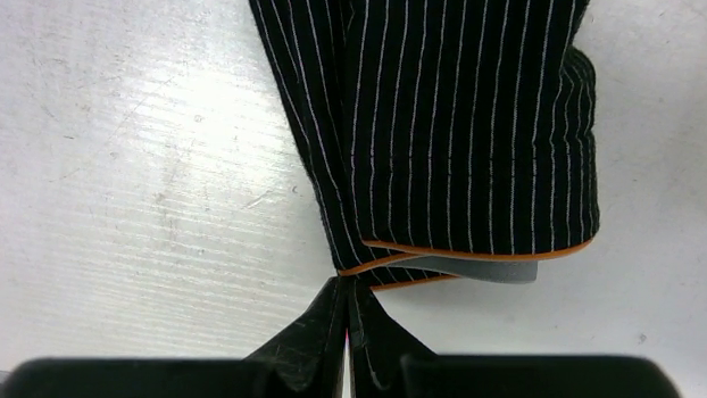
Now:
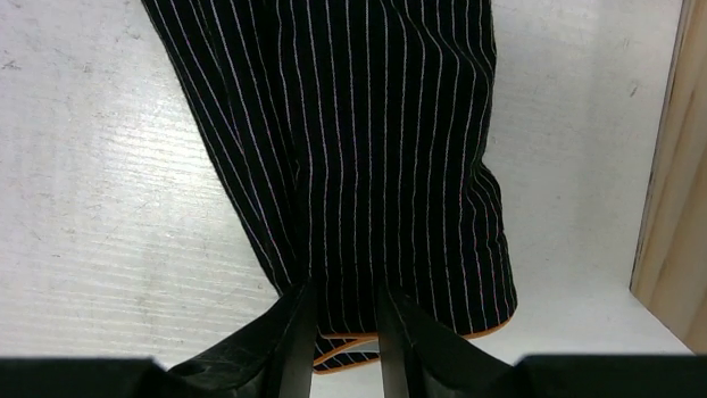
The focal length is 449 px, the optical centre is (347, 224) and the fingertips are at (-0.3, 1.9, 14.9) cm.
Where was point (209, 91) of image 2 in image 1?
out of view
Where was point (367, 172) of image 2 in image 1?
[438, 34]
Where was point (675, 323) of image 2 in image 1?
out of view
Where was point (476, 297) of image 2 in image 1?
[563, 202]
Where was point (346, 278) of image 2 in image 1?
[396, 174]
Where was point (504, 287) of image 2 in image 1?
[589, 196]
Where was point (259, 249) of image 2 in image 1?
[297, 124]
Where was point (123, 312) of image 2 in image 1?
[140, 211]
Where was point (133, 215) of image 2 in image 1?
[157, 92]
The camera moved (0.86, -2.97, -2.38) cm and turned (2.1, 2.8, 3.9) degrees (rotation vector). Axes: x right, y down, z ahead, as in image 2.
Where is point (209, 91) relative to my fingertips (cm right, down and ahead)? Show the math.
Match in image 1: out of view, so can't triangulate
Estimated depth ~ 14.0 cm
Right of the camera = (x - centre x) * depth / focal length = (209 - 347) * 14.0 / 449 = -4.3 cm
Down from the camera = (y - centre y) * depth / focal length = (91 - 224) * 14.0 / 449 = -4.1 cm
Offset = (right, down, depth) - fingertips = (-4.3, -4.1, 14.0) - (-0.3, 1.9, 14.9) = (-4.0, -6.0, -0.9) cm
Between the fingers? no
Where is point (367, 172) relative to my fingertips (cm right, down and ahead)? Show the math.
Match in image 1: (438, 34)
Lens distortion: small
With the camera's turn undone = (438, 34) rotated by (-2.1, -2.8, -3.9) degrees = (402, 50)
Parallax in y = 50 - 172 = -122 px
Pixels from centre = 50 - 224 = -174 px
Depth = (focal length * move down - pixels from centre * move ahead) / parallax = (449 * (-2.97) - (-174) * (-2.38)) / (-122) = (-1333.53 - 414.12) / (-122) = -1747.65 / (-122) = 14.3 cm
Right of the camera = (x - centre x) * depth / focal length = (367 - 347) * 14.3 / 449 = 0.6 cm
Down from the camera = (y - centre y) * depth / focal length = (172 - 224) * 14.3 / 449 = -1.7 cm
Offset = (right, down, depth) - fingertips = (0.6, -1.7, 14.3) - (-0.3, 1.9, 14.9) = (0.9, -3.6, -0.6) cm
Between the fingers? no
